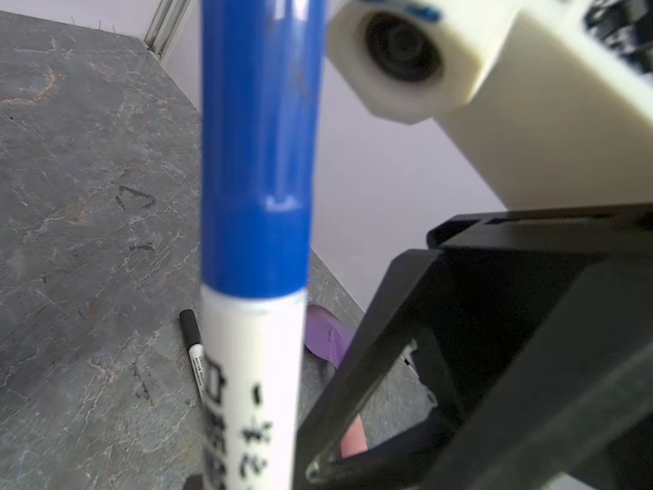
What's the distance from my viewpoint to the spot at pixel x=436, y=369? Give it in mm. 137 millimetres
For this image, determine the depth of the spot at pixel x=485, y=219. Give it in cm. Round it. 15 centimetres
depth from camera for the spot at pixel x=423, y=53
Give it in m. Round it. 0.09 metres
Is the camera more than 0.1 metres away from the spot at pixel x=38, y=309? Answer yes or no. yes
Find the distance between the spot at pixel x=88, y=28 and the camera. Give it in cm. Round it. 55 centimetres
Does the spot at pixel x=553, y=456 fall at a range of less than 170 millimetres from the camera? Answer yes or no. yes
